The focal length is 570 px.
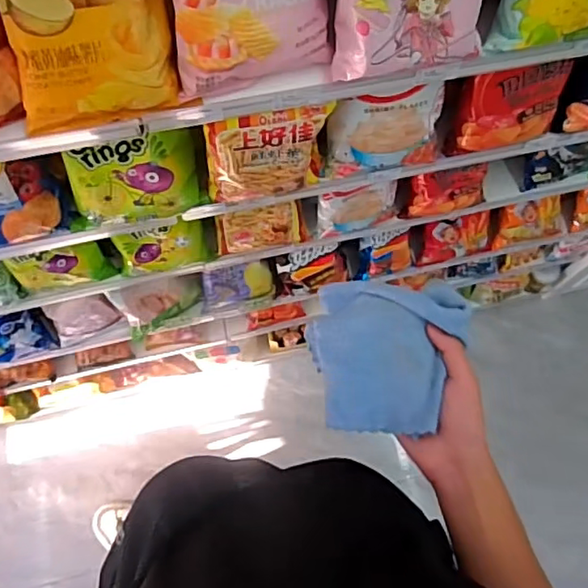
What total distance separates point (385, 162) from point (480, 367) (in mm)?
1111

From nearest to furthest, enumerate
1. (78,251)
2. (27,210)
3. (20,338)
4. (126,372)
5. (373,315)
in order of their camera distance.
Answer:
(373,315), (27,210), (78,251), (20,338), (126,372)

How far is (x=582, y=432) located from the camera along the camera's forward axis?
164.0cm

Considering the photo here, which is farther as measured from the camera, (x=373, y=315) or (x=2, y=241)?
(x=2, y=241)

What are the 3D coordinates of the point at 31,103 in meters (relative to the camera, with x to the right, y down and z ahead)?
(-0.246, -0.184, 0.528)

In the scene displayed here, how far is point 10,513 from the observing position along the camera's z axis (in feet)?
4.99

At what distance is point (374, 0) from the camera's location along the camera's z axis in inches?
19.24

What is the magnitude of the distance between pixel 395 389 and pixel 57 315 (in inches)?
29.43

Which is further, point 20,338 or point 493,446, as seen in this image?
point 493,446

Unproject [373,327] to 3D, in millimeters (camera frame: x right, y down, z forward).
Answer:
(81, 29, 566)

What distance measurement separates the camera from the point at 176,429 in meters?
1.59

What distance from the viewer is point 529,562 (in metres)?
0.49

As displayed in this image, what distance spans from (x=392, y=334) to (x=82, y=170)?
1.334 feet

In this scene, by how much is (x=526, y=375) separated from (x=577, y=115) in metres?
1.01

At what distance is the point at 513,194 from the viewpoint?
1.02 meters

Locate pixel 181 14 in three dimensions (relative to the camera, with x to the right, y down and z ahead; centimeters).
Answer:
(-10.2, -26.0, 49.6)

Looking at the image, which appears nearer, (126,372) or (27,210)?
(27,210)

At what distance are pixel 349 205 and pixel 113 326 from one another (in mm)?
545

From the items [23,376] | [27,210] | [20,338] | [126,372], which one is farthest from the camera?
[126,372]

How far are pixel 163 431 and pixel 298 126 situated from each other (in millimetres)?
1156

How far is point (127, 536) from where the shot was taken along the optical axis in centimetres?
57.2

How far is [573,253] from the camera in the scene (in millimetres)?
1377

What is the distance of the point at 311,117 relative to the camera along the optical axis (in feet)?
2.07
